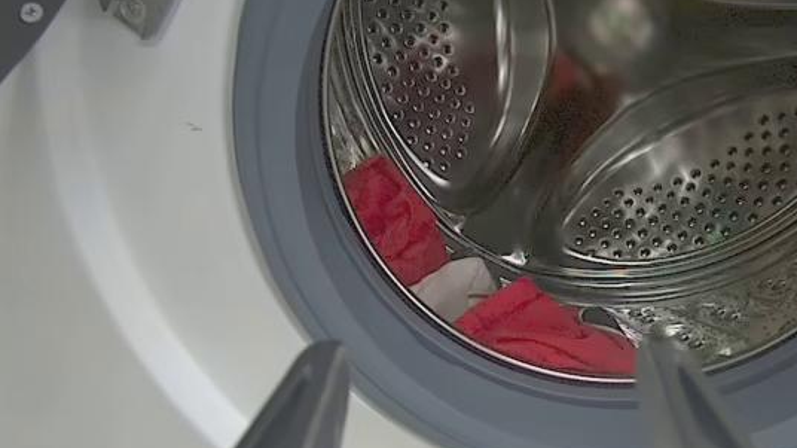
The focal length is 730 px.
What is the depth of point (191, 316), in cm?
38.2
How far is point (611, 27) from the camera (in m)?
0.64
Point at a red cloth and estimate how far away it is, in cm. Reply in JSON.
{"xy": [396, 221], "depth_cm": 56.4}
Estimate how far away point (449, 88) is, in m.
0.70
